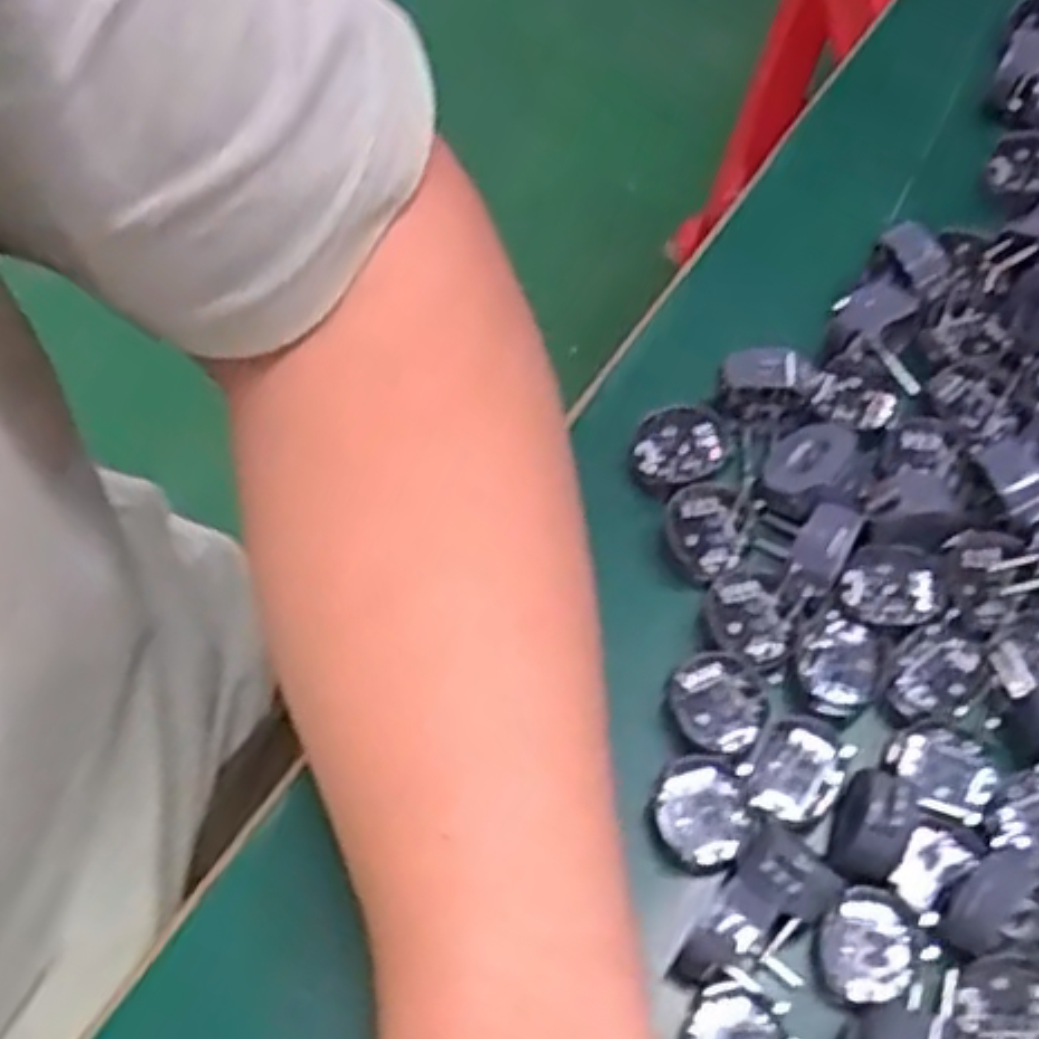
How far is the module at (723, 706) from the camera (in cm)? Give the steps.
Opposite edges: (716, 652), (716, 759)
Real span ≈ 2.9 cm
Apparent span = 759 - 652 = 107 px
Focal length ≈ 1310 px
Depth = focal length * real span / apparent span = 1310 * 2.9 / 107 = 35.5 cm
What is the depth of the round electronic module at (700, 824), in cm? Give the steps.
Opposite edges: (699, 757), (699, 877)
Real span ≈ 3.2 cm
Apparent span = 877 - 757 = 120 px
Depth = focal length * real span / apparent span = 1310 * 3.2 / 120 = 34.9 cm
